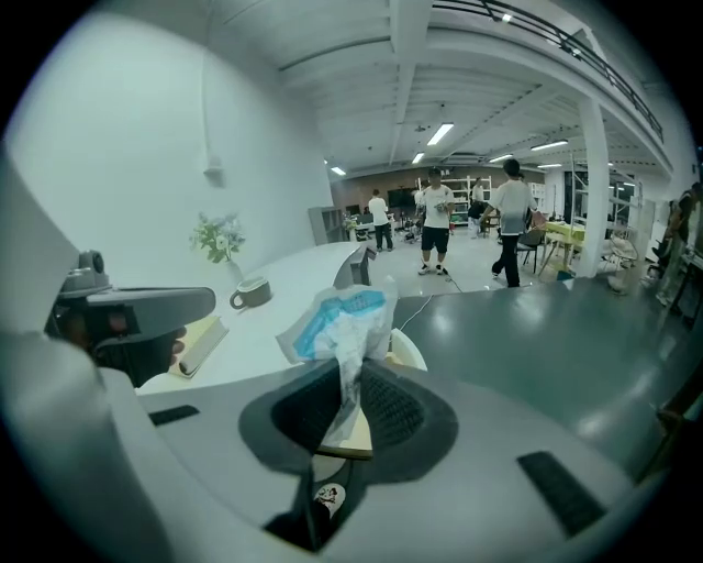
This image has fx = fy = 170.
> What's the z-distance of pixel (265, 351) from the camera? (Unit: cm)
28.9
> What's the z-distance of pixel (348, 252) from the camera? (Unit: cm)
82.5
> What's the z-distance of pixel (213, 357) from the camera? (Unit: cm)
27.7
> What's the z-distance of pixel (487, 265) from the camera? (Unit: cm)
232.5
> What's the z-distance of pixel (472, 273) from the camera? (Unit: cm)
221.1
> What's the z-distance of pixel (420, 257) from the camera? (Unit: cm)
316.1
